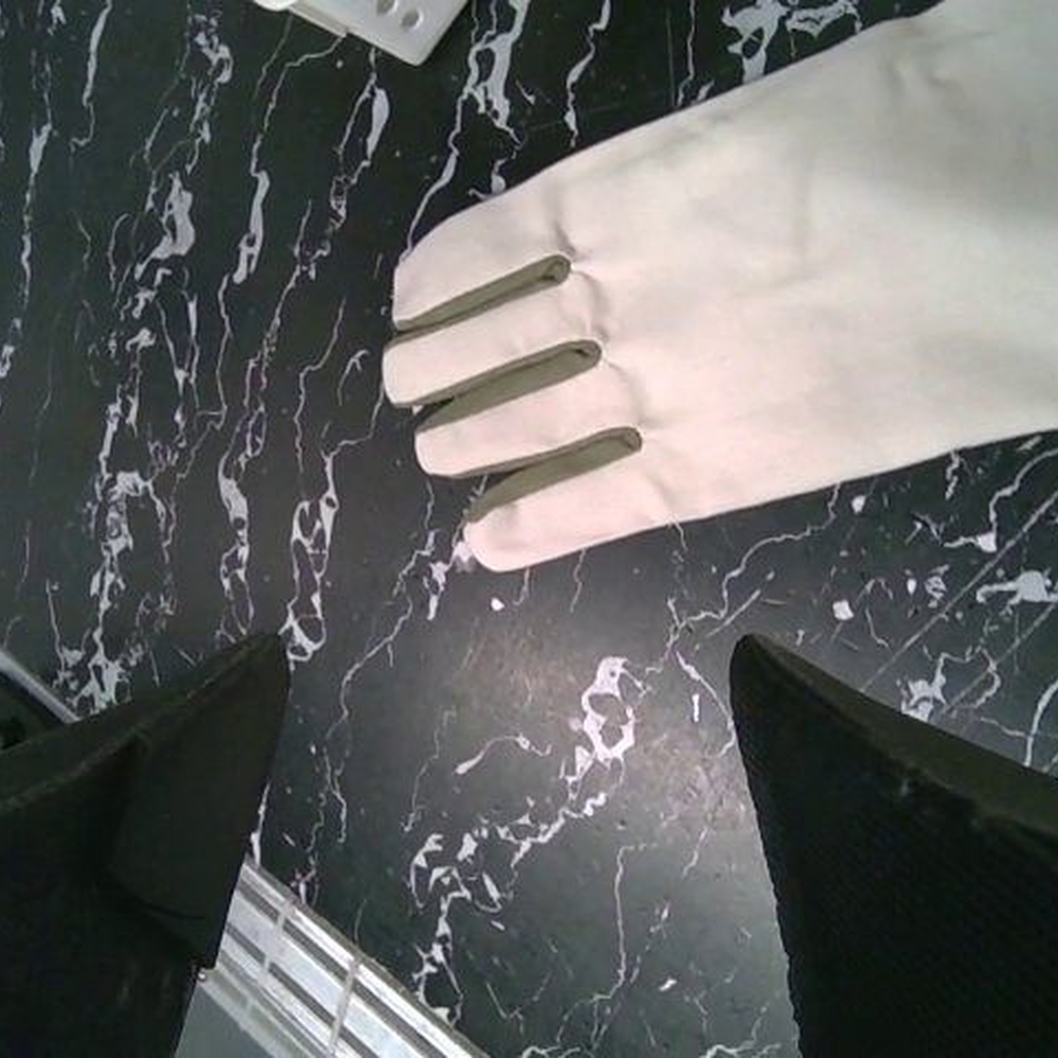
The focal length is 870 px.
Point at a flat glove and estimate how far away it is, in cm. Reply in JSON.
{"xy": [787, 287], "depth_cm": 27.6}
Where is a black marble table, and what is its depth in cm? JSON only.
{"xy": [148, 331], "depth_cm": 44.8}
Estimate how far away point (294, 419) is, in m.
0.40
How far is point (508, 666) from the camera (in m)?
0.36
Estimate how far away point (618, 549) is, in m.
0.33
